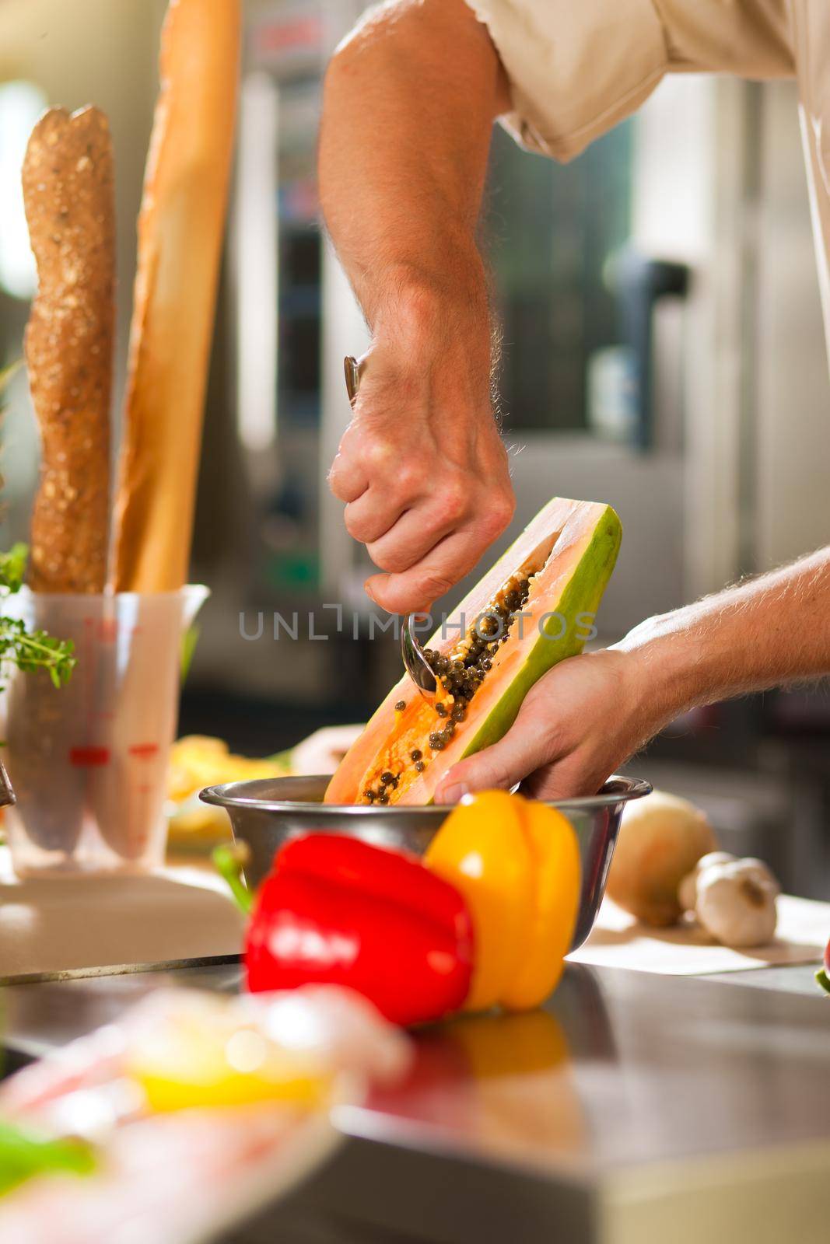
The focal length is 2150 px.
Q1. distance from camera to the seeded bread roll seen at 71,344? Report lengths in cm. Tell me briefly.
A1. Depth: 134.3 cm.

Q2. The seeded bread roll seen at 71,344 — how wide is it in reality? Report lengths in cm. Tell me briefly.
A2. About 5.1 cm across.

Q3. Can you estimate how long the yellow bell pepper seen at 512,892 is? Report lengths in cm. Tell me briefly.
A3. Estimated 9.2 cm.

